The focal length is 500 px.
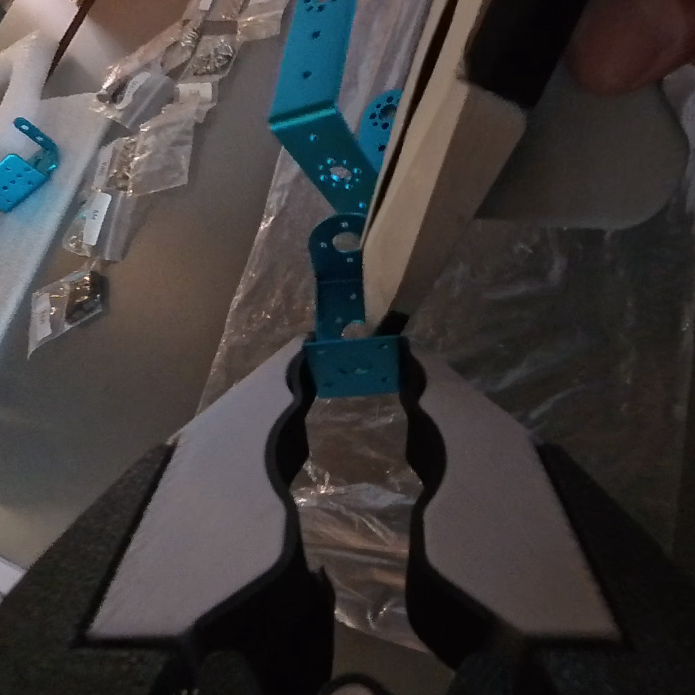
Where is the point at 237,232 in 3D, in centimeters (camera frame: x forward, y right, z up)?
(24.8, -5.2, 5.3)

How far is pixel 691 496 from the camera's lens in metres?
0.124

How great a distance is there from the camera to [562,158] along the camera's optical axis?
0.106 metres

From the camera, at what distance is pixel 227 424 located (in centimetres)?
9.8

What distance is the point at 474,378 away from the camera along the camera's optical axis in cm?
16.4

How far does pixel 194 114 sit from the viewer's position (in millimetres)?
301

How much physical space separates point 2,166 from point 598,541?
39.4 cm

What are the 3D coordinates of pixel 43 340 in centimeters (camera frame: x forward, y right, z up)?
(28.5, -16.8, 0.2)

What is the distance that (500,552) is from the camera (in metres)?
0.070

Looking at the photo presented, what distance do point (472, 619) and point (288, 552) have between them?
0.027 m

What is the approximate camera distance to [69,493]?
233 millimetres

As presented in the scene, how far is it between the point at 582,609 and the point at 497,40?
0.281 feet

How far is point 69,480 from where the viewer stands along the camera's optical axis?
236mm

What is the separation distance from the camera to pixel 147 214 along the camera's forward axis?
29.0cm

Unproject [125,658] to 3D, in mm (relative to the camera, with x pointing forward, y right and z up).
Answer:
(58, -26, -38)
